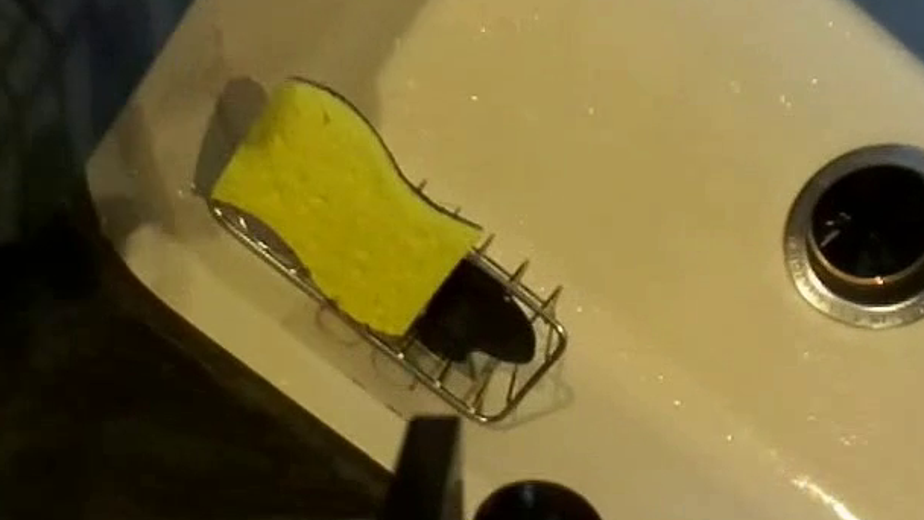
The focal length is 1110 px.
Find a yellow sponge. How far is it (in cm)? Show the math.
Pixel: (380, 247)
Opposite edges: (253, 126), (438, 287)
Size in the image = √((438 − 253)² + (287 − 126)²) = 245 px
Actual size ≈ 11.4 cm
Depth = focal length × actual size / size in the image = 1110 × 11.4 / 245 = 51.6 cm
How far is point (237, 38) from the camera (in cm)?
55.6
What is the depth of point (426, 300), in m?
0.541
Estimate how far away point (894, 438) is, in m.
0.707
